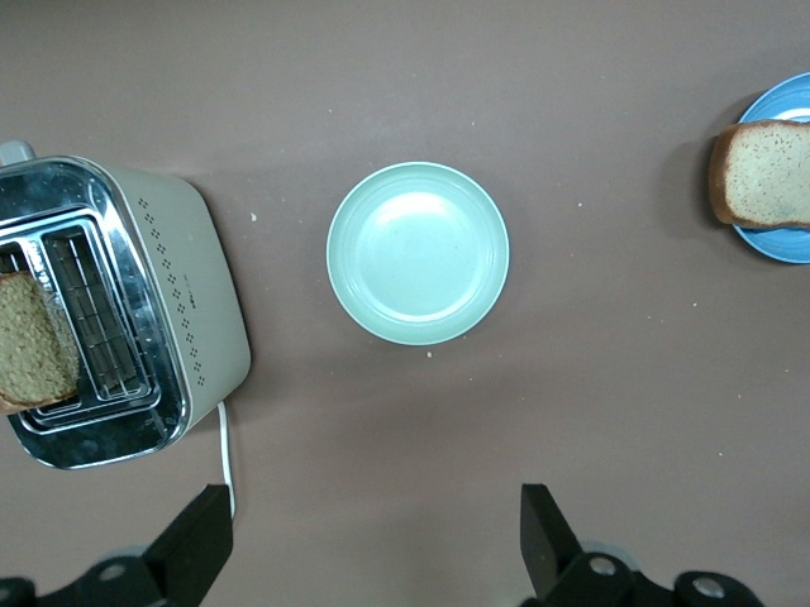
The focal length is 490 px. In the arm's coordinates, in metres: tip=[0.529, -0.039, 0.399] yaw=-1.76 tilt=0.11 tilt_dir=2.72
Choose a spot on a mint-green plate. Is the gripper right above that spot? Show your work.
Mint-green plate: pixel (418, 245)
Spot straight below the gripper: (408, 296)
Gap right in the picture ~ 0.012 m
Gap up in the picture ~ 0.055 m
Picture right, in the arm's axes = (cos(yaw), sin(yaw)) = (cos(-1.76), sin(-1.76)) = (-0.188, -0.982)
Picture up, in the arm's axes = (-sin(yaw), cos(yaw)) = (0.982, -0.188)
Move = gap right * picture right + gap up * picture up = 0.012 * (-0.188, -0.982) + 0.055 * (0.982, -0.188) = (0.052, -0.022) m
New position = tip + move = (0.529, -0.039) + (0.052, -0.022) = (0.581, -0.061) m
Length of the move = sqrt(0.052**2 + (-0.022)**2) = 0.056 m
Lined up (within 0.02 m)? 0.056 >= 0.02, so no
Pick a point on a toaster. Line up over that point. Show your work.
Toaster: pixel (119, 245)
Spot straight below the gripper: (408, 296)
Gap right in the picture ~ -0.216 m
Gap up in the picture ~ 0.072 m
Picture right, in the arm's axes = (cos(yaw), sin(yaw)) = (cos(-1.76), sin(-1.76)) = (-0.188, -0.982)
Picture up, in the arm's axes = (-sin(yaw), cos(yaw)) = (0.982, -0.188)
Move = gap right * picture right + gap up * picture up = -0.216 * (-0.188, -0.982) + 0.072 * (0.982, -0.188) = (0.111, 0.199) m
New position = tip + move = (0.529, -0.039) + (0.111, 0.199) = (0.640, 0.160) m
Length of the move = sqrt(0.111**2 + 0.199**2) = 0.228 m
Lined up before the move (within 0.02 m)? 0.228 >= 0.02, so no
